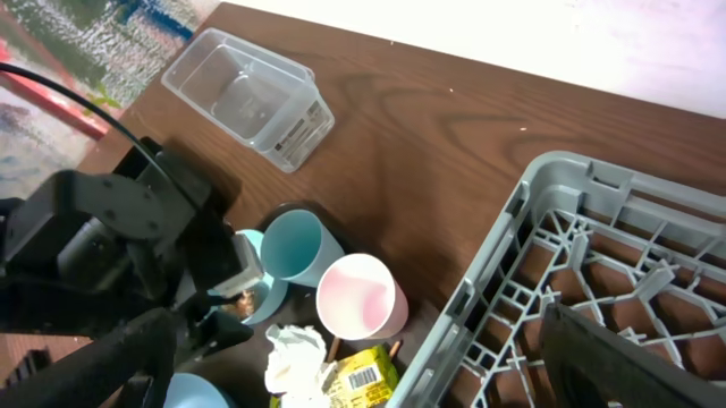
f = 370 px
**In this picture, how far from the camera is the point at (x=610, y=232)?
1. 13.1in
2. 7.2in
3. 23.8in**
1

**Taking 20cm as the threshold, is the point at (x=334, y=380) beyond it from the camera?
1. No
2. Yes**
2

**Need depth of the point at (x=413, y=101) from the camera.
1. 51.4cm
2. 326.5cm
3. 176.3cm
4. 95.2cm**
1

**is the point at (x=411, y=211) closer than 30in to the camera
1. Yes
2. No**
1

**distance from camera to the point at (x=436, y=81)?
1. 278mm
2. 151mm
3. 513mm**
3

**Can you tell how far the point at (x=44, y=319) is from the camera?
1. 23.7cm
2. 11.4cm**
1

